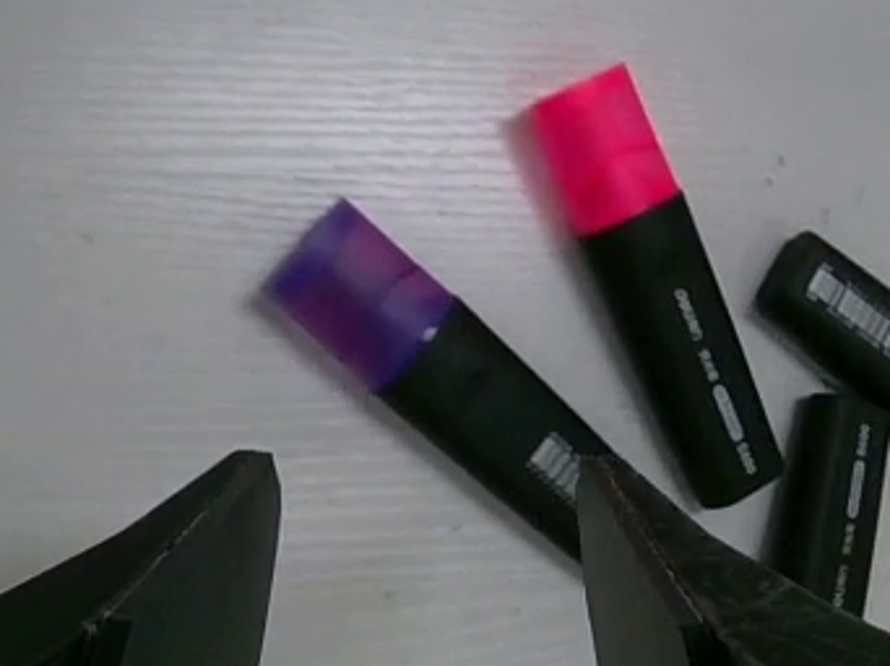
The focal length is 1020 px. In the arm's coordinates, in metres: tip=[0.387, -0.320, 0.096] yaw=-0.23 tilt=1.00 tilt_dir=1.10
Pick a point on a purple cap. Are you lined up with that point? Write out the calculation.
Purple cap: pixel (357, 295)
Where the gripper would land, going straight down: (319, 462)
Error right in the picture ≈ 0.003 m
Error up in the picture ≈ 0.034 m
Picture right, in the arm's axes = (cos(yaw), sin(yaw)) = (cos(-0.23), sin(-0.23)) = (0.974, -0.228)
Picture up, in the arm's axes = (-sin(yaw), cos(yaw)) = (0.228, 0.974)
Move = error right × picture right + error up × picture up = 0.003 × (0.974, -0.228) + 0.034 × (0.228, 0.974) = (0.011, 0.032) m
Goal = tip + move = (0.387, -0.320) + (0.011, 0.032) = (0.398, -0.288) m
Length of the move = √(0.011² + 0.032²) = 0.034 m
Lined up (within 0.02 m)? 0.034 ≥ 0.02, so no
